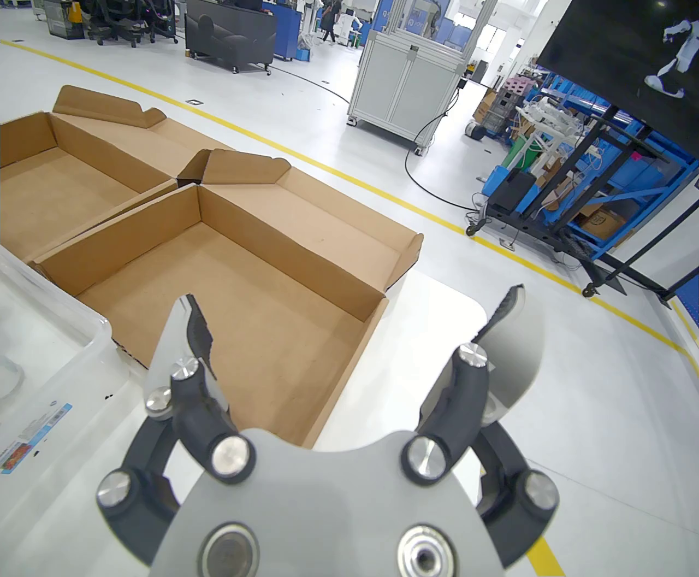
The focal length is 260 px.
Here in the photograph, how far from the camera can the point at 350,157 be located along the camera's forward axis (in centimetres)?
218.7

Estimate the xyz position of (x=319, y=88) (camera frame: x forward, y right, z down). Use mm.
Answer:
(3447, -288, -2577)

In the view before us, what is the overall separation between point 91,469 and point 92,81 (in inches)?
123.46

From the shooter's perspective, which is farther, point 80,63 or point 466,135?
point 466,135

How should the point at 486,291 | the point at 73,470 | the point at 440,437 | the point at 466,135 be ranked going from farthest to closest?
the point at 466,135, the point at 486,291, the point at 73,470, the point at 440,437

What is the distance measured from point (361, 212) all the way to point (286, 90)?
3326 mm

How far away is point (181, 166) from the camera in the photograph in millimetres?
428

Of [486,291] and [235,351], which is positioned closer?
[235,351]

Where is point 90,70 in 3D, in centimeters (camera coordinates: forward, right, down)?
(211.6, -226.1, -188.7)

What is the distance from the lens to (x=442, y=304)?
1.455ft

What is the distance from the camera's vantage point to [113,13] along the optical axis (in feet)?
8.441

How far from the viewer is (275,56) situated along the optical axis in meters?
4.123

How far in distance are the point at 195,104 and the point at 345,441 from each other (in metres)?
2.784

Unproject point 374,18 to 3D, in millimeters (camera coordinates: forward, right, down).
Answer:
(4753, 670, -5056)

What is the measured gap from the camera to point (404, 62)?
2.097 m

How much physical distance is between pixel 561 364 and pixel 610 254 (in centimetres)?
166.7

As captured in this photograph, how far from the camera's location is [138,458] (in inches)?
2.77

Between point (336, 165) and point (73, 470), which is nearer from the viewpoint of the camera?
point (73, 470)

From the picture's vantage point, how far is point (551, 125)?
187.8 centimetres

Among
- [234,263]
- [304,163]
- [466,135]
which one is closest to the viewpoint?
[234,263]

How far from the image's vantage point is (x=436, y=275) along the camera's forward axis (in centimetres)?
144.2

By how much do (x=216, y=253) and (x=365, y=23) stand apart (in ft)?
23.446

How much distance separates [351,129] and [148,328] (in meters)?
2.846
